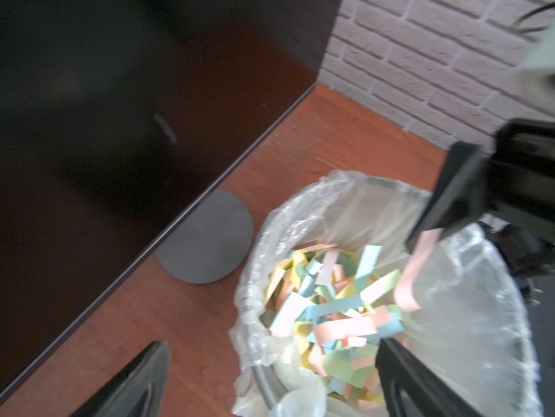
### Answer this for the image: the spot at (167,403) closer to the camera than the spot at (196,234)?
Yep.

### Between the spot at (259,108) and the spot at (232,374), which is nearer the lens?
spot at (259,108)

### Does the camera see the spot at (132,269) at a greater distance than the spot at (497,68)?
Nope.

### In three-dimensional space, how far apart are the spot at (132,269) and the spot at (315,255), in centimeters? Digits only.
23.6

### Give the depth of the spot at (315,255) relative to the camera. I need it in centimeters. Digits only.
34.3

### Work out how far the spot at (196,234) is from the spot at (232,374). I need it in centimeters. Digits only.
23.8

